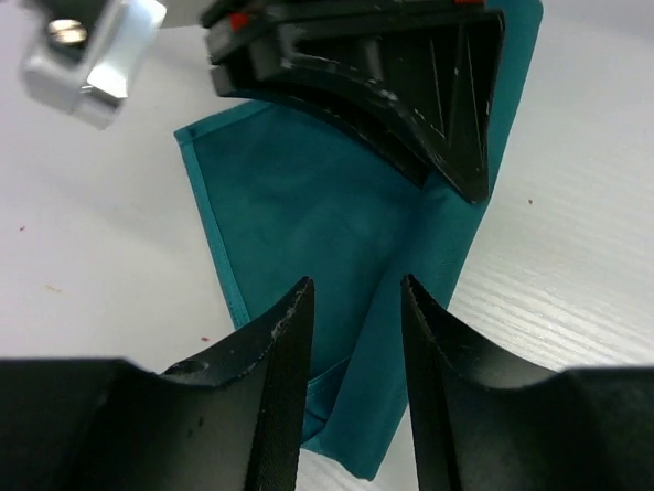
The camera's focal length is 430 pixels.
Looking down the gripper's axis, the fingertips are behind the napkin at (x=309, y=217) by 74 mm.
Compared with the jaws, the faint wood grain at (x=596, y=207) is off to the right.
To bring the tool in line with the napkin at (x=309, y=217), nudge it left.
